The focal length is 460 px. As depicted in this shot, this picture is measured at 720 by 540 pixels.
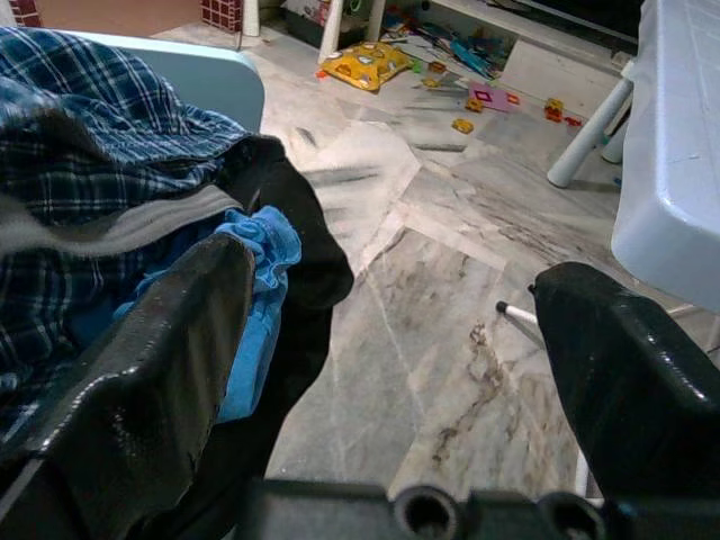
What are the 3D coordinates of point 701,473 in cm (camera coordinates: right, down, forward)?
(4.5, 2.7, 6.1)

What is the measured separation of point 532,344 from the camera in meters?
1.067

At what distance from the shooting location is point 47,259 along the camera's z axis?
19.6 cm

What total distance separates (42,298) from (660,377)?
0.222m

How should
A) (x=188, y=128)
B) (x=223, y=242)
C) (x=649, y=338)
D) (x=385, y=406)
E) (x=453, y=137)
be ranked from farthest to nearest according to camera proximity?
1. (x=453, y=137)
2. (x=385, y=406)
3. (x=188, y=128)
4. (x=223, y=242)
5. (x=649, y=338)

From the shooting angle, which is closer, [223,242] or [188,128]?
[223,242]

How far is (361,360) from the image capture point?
94.8 cm

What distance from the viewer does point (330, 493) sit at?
5.6 centimetres

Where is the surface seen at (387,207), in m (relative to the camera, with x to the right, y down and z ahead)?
(0.077, -0.169, 1.291)

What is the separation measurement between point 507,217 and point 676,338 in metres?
1.375

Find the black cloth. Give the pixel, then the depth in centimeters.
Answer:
(320,268), 31.2 centimeters

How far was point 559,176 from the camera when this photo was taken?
4.968ft

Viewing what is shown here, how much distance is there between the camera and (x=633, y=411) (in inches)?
2.70

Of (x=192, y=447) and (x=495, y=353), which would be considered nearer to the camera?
(x=192, y=447)

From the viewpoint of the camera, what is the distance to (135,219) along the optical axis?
9.11 inches

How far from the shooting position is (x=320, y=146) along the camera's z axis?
1410 millimetres

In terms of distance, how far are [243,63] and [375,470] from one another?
0.689m

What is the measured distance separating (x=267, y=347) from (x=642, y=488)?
7.17 inches
